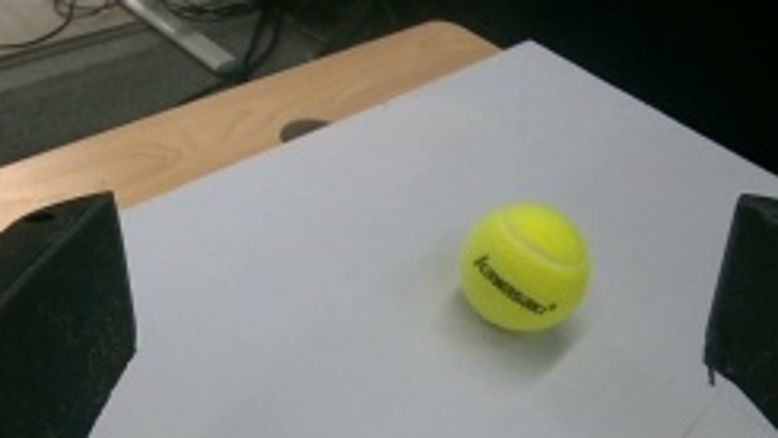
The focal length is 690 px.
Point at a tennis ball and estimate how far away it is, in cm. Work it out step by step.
Location: (525, 249)
Opposite edges: (462, 268), (589, 268)
Apparent span = 589 - 462 = 127 px
True span ≈ 6.2 cm
Depth = focal length * true span / apparent span = 690 * 6.2 / 127 = 33.7 cm
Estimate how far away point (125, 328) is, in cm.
9.9
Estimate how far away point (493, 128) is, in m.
0.518
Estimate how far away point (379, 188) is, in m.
0.443
